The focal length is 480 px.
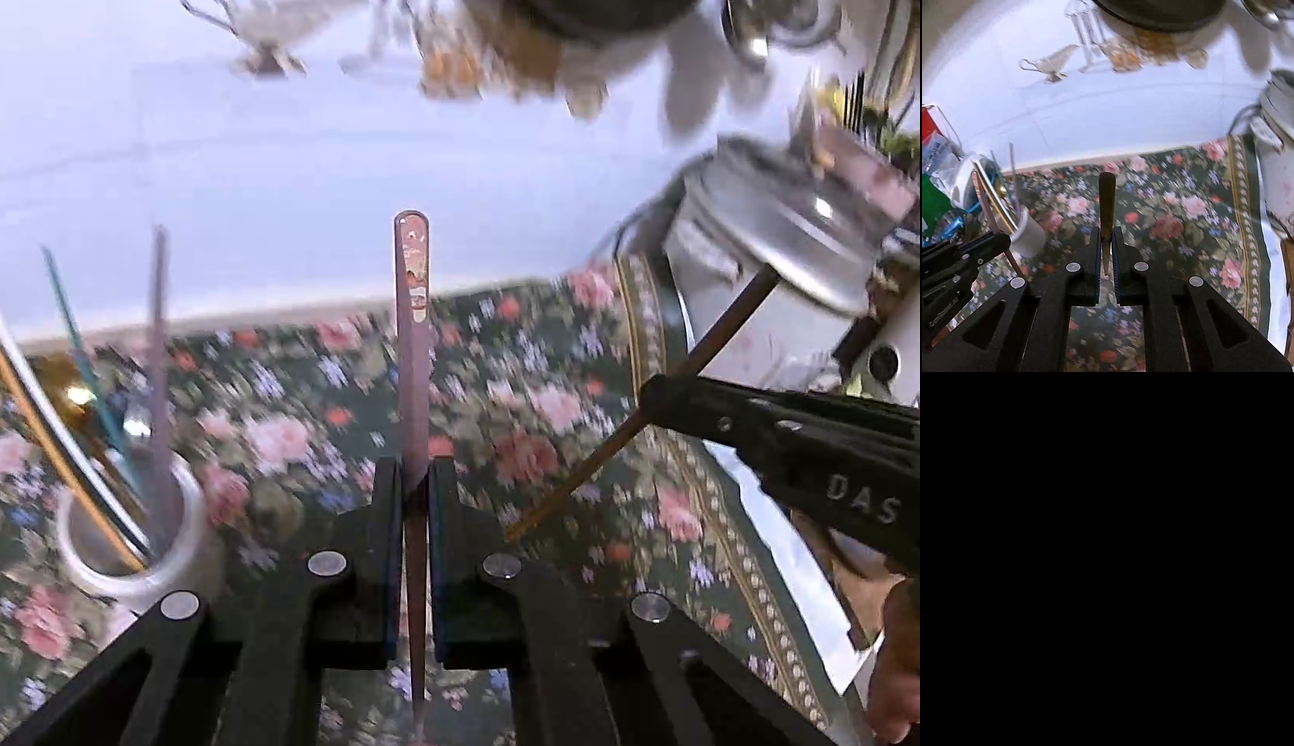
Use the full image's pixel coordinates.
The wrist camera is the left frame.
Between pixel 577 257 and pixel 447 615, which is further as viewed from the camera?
pixel 577 257

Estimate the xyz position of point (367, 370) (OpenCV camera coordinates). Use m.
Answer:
(-0.086, -0.002, 0.436)

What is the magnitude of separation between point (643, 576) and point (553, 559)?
3.21 inches

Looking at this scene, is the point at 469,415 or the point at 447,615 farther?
the point at 469,415

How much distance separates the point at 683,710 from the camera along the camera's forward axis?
1.85 inches

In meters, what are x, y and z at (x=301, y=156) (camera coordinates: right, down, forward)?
(-0.122, -0.170, 0.332)

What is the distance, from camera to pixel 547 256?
51.9 cm

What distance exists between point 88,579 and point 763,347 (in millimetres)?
553

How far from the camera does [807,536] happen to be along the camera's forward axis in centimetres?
38.4

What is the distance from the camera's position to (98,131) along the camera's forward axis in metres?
0.24

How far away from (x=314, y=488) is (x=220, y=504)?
7.5cm

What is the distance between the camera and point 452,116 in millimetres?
357

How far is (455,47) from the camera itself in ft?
1.02

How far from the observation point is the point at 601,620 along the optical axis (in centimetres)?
6.9

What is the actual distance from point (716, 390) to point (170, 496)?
0.901 feet

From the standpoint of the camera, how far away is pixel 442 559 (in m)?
0.09

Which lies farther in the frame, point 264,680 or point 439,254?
point 439,254
